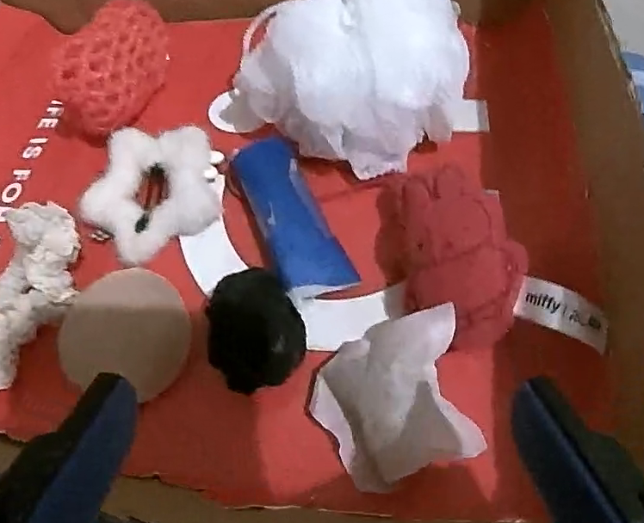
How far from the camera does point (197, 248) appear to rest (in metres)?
0.214

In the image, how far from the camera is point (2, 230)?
23.2 cm

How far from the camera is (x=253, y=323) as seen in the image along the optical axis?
16.4 cm

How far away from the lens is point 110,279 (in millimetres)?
200

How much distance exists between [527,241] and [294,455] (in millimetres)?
117

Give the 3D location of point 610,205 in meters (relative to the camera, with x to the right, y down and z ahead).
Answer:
(0.094, -0.017, 0.153)

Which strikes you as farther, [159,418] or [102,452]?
[159,418]

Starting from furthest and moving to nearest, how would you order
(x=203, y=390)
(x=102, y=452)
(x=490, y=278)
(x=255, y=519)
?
1. (x=203, y=390)
2. (x=490, y=278)
3. (x=255, y=519)
4. (x=102, y=452)

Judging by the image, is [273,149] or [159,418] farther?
[273,149]

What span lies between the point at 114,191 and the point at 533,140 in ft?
0.596

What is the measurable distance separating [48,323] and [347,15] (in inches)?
6.72

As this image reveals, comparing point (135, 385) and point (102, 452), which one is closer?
point (102, 452)

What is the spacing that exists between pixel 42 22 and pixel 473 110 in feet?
0.918

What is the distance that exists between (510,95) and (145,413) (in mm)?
214

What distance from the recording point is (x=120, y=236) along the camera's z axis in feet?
0.678

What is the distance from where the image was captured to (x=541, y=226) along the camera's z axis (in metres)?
0.192

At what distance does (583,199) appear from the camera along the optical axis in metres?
0.177

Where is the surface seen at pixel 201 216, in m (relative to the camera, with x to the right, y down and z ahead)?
(-0.049, -0.018, 0.212)

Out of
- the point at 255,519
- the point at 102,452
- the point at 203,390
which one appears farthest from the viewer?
the point at 203,390

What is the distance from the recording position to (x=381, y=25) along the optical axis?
0.607ft

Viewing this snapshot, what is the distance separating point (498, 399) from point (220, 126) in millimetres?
174

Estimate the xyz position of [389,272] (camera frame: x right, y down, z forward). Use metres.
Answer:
(0.026, 0.004, 0.202)

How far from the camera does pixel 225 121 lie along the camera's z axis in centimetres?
24.8
